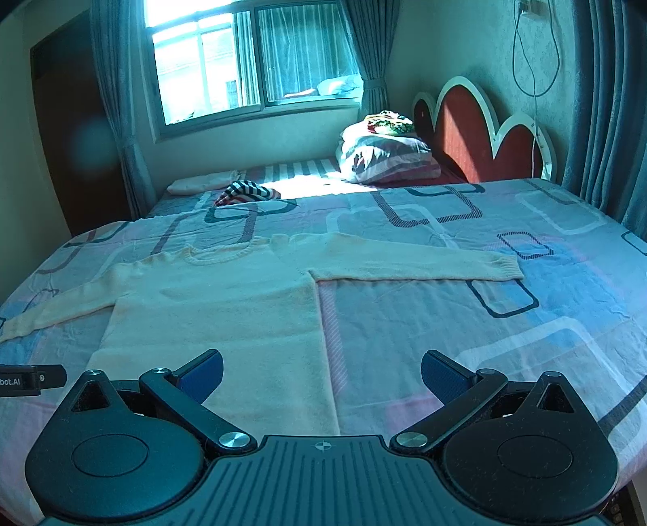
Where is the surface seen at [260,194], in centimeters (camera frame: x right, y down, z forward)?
(-27.0, -36.3, 124.9)

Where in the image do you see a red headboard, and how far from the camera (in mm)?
[481,134], 1274 mm

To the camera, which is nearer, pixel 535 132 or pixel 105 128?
pixel 535 132

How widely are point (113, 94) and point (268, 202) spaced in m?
1.931

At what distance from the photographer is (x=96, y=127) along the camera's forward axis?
167.8 cm

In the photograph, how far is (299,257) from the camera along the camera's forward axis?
0.564 metres

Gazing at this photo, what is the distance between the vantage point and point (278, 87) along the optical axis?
1963mm

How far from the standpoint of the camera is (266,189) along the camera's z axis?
1301mm

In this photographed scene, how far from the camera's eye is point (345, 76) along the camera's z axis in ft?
6.742

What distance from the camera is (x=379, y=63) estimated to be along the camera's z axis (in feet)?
5.766

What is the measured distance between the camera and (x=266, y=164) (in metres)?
2.188

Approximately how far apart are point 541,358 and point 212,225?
0.751 metres

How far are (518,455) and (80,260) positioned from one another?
93.9 centimetres

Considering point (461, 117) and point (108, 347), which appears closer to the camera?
point (108, 347)

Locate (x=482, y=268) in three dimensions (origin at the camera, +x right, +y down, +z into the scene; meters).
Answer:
(0.287, -0.019, 0.491)

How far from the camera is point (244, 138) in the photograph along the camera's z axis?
6.738 ft

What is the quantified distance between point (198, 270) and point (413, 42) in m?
2.290

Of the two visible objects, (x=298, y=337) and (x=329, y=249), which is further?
(x=329, y=249)
